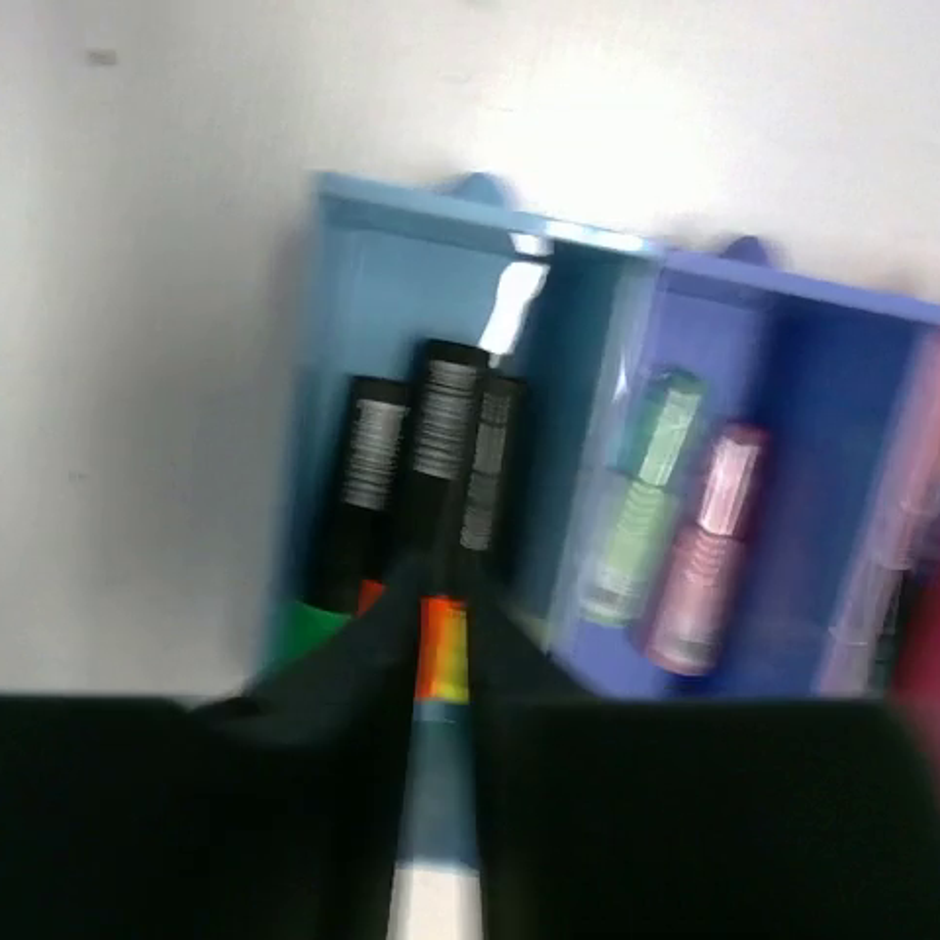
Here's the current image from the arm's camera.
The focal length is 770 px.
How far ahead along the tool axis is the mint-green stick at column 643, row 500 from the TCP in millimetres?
67
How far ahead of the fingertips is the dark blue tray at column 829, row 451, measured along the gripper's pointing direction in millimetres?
60
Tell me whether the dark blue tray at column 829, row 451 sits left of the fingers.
No.
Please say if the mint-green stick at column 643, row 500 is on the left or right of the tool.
right
